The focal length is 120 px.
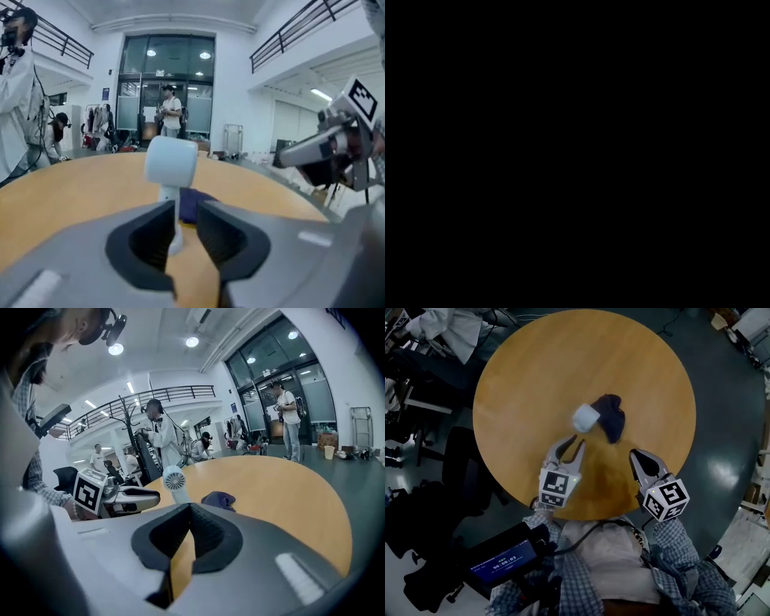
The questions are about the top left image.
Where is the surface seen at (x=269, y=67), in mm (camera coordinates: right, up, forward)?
(2007, 2126, 2283)

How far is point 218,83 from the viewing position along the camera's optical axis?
10.612 ft

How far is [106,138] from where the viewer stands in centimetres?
295.3

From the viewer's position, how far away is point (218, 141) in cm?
365.4

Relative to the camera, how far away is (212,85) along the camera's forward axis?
11.433 feet

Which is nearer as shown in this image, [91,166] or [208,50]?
[91,166]

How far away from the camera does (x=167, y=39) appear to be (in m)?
2.934

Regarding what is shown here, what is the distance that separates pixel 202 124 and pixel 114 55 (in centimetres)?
377.8

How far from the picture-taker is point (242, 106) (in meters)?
3.464

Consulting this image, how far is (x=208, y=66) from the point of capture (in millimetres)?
3289

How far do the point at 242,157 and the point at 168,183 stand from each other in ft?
13.046

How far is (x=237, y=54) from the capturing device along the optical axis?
3015 mm

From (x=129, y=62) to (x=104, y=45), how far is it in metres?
1.189

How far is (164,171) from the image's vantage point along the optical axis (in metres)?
0.127

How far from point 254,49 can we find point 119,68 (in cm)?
456.1

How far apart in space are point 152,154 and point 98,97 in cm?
444.6

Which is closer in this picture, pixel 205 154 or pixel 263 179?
pixel 263 179

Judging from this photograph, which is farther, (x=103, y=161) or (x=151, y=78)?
(x=151, y=78)

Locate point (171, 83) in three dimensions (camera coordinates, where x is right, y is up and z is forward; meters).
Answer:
(-0.652, 2.228, 3.341)

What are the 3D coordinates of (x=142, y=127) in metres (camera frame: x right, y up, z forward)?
(-1.588, 0.825, 3.532)

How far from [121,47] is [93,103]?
7.099ft
